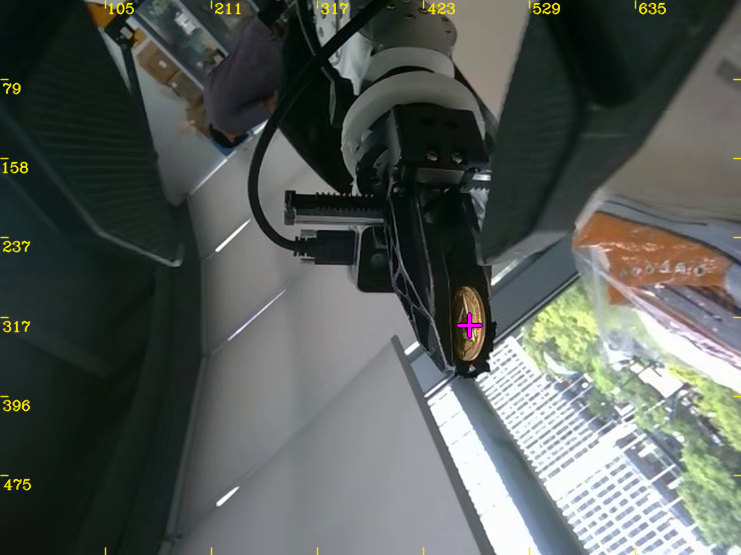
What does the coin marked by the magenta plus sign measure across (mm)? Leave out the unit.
11
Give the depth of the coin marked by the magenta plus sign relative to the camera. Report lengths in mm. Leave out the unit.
155
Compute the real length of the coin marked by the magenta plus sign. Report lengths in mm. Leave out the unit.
25
